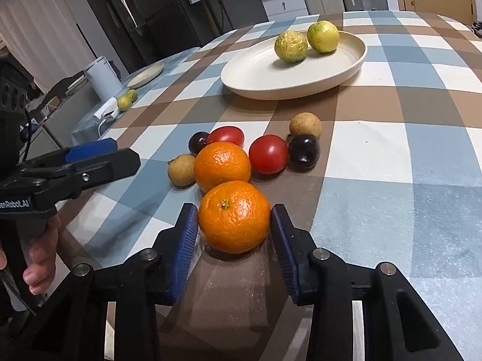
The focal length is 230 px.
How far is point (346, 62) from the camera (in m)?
0.275
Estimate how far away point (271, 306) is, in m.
0.114
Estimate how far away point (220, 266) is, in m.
0.147
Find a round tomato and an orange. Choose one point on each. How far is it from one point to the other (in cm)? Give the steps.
Round tomato: pixel (269, 153), depth ≈ 17.6 cm
Orange: pixel (234, 214), depth ≈ 11.8 cm
Offset across the image ≈ 4.2 cm
Depth offset = 17.6 - 11.8 = 5.8 cm
Total distance = √(offset across the image² + depth offset²) = √(4.2² + 5.8²) = 7.2 cm
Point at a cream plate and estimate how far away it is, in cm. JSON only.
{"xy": [256, 74], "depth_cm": 33.4}
